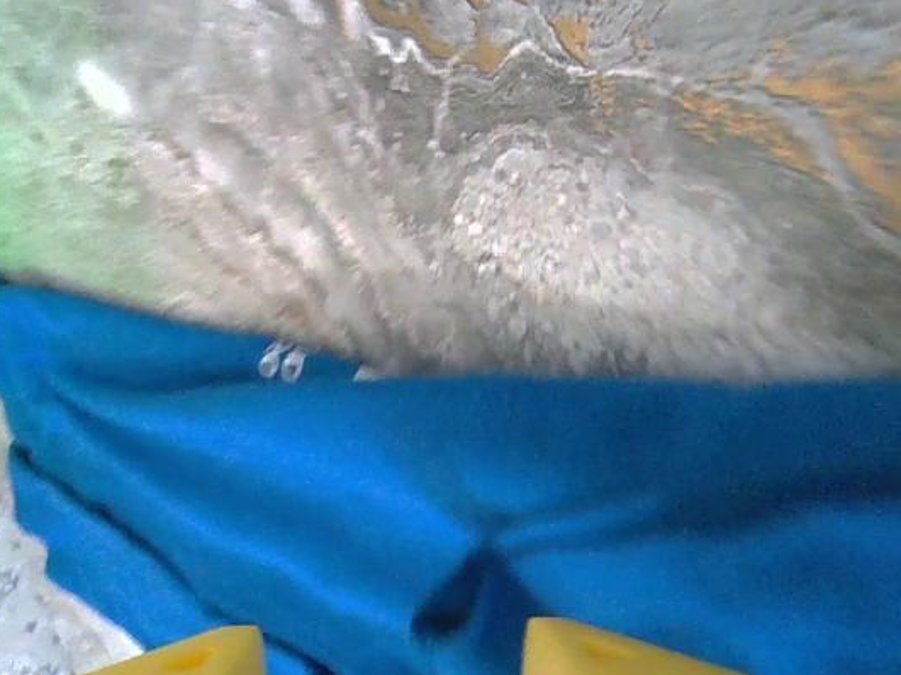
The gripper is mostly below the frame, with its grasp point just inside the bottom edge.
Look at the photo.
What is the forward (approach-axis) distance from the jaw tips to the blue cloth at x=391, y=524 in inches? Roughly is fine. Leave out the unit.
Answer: 2
